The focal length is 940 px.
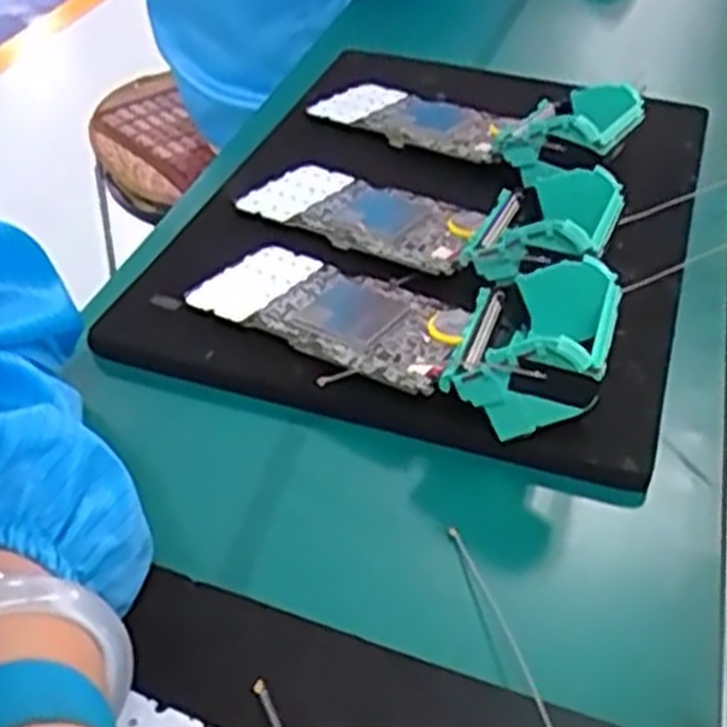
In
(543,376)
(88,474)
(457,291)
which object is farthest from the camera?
(457,291)

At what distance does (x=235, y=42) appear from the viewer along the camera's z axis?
989mm

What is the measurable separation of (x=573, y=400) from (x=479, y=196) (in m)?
0.184

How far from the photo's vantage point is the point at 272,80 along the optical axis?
3.217ft

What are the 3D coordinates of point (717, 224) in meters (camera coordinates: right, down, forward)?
(0.206, -0.080, 0.548)

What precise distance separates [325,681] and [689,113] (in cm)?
50.1

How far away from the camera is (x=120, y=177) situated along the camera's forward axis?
3.686ft

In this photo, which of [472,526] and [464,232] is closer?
[472,526]

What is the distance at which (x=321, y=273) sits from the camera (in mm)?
460

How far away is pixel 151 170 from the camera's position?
3.545 ft

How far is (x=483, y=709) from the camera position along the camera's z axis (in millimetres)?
285

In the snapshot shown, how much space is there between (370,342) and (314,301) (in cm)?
3.9

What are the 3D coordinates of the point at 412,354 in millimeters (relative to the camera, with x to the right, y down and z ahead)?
(21, -3, 404)

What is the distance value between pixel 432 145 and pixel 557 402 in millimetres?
250

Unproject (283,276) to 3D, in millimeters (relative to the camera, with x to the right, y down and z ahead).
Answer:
(-38, -41, 458)

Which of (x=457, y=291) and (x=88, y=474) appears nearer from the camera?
(x=88, y=474)

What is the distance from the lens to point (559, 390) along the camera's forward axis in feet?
1.164

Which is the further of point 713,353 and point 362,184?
point 362,184

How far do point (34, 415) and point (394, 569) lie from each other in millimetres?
151

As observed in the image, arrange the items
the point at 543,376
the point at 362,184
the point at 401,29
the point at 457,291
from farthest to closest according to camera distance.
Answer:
the point at 401,29, the point at 362,184, the point at 457,291, the point at 543,376

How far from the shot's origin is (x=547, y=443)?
14.75 inches

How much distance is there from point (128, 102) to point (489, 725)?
1.048m

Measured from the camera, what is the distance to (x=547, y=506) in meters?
0.371
